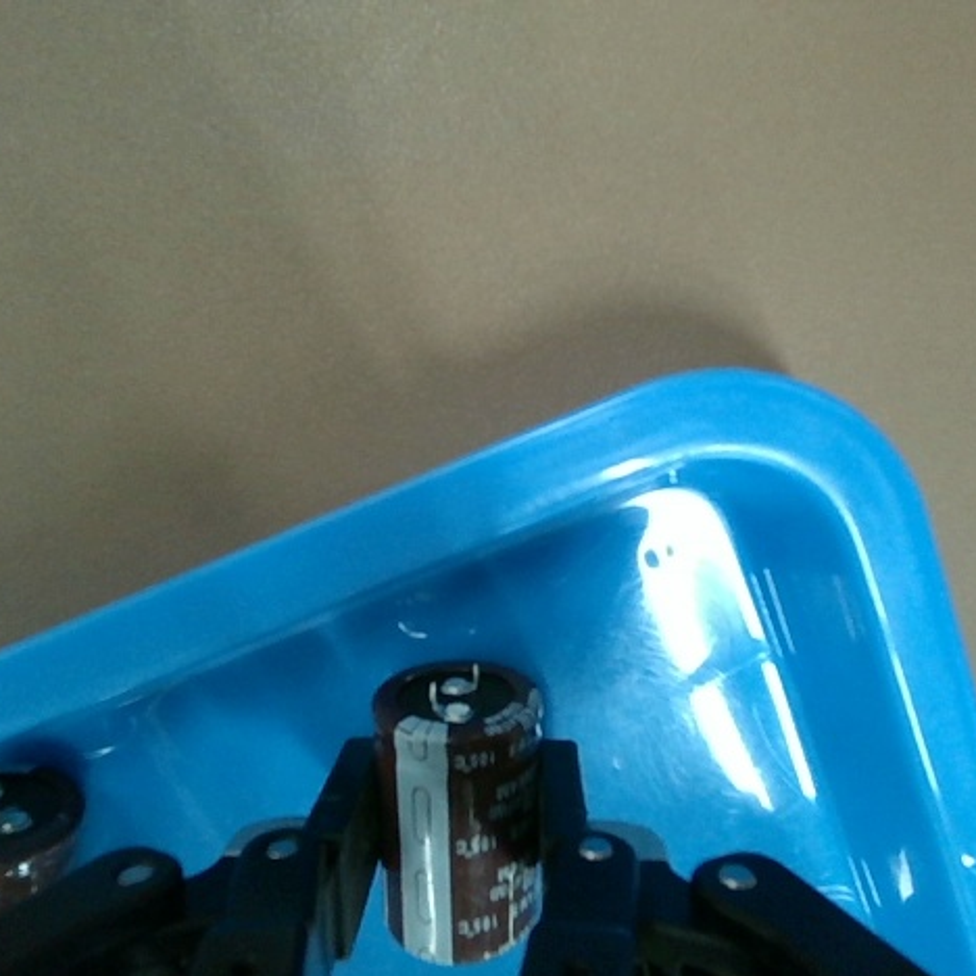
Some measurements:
<question>width check, the capacitor at [457, 724] vs 1 cm: is it wider</question>
<answer>Yep.</answer>
<question>From this vantage point, how far off is the capacitor at [457, 724] (cm)?</question>
<answer>Around 13.1 cm.</answer>
<question>I need the length of the capacitor at [457, 724]. (Unit: cm)</question>
<answer>Around 5.1 cm.</answer>
